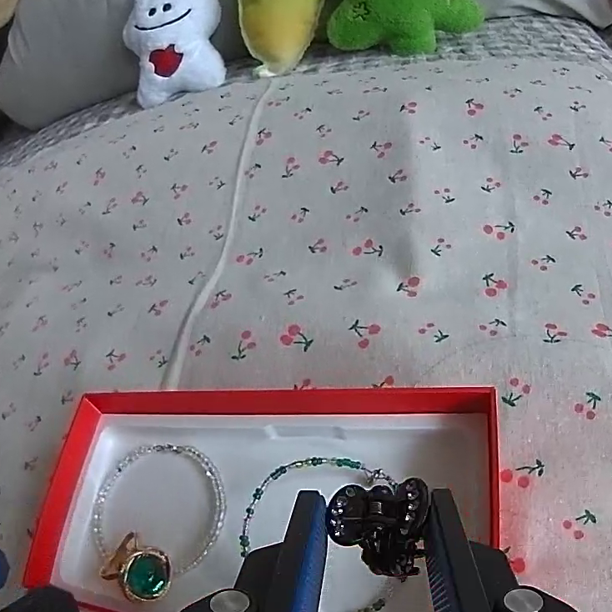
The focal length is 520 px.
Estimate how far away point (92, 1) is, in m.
0.467
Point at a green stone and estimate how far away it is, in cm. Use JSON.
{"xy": [149, 569], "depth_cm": 16.0}
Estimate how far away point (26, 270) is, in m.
0.364
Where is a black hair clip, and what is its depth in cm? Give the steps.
Pixel: (381, 519)
Edges: (370, 569), (381, 484)
Apparent span = sqrt((381 - 370)^2 + (569 - 484)^2) = 86 px
True span: about 2.1 cm
Depth = focal length * true span / apparent span = 520 * 2.1 / 86 = 12.7 cm
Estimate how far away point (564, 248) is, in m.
0.278
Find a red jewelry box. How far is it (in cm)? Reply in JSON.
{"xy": [437, 433], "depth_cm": 18.3}
